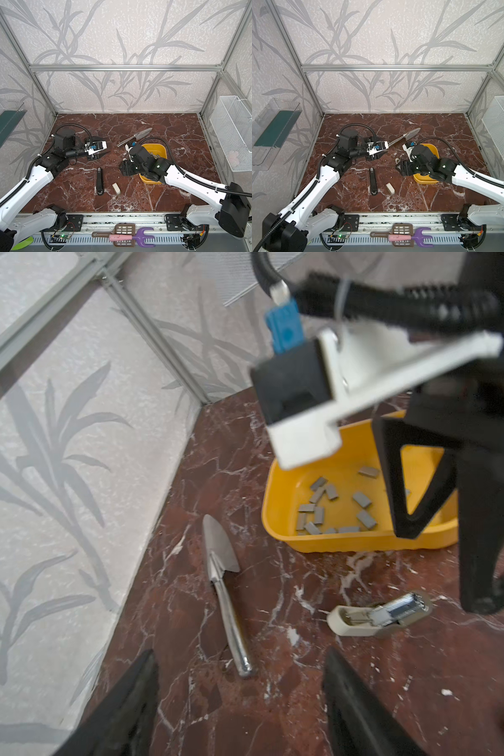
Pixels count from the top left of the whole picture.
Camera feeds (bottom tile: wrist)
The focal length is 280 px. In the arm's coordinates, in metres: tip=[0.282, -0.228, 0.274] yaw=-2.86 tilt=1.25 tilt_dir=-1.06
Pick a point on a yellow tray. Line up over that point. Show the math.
Yellow tray: pixel (362, 542)
Going straight down, the gripper lands at: (399, 729)
Error right in the picture ≈ 0.025 m (measured in the arm's xy plane; from this camera angle, the point appears left of the landing spot)
Error up in the picture ≈ 0.156 m
Picture right, in the arm's axes = (cos(yaw), sin(yaw)) = (cos(-2.86), sin(-2.86)) = (-0.961, -0.278)
Picture up, in the arm's axes = (-sin(yaw), cos(yaw)) = (0.278, -0.961)
Move = error right × picture right + error up × picture up = 0.025 × (-0.961, -0.278) + 0.156 × (0.278, -0.961) = (0.019, -0.157) m
New position = tip + move = (0.282, -0.228) + (0.019, -0.157) = (0.301, -0.385) m
Distance to move = √(0.019² + (-0.157)²) = 0.158 m
Lined up already (within 0.02 m)? 0.158 ≥ 0.02, so no
